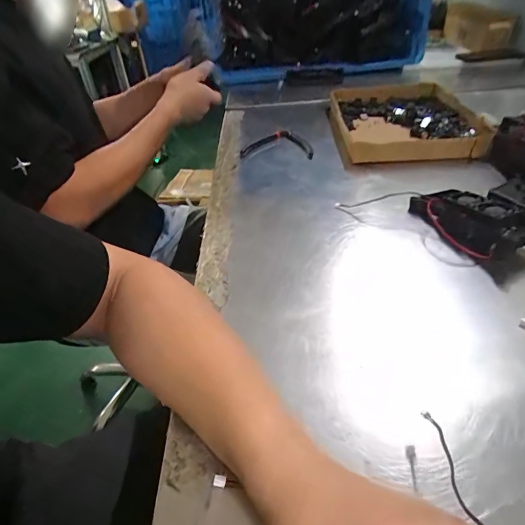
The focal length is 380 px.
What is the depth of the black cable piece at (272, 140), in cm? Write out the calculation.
Edge pixels: (240, 150), (313, 151)
Real size ≈ 14.0 cm
Size in pixels = √((313 − 240)² + (151 − 150)²) = 73 px
Distance = focal length × real size / size in pixels = 380 × 14.0 / 73 = 72.9 cm
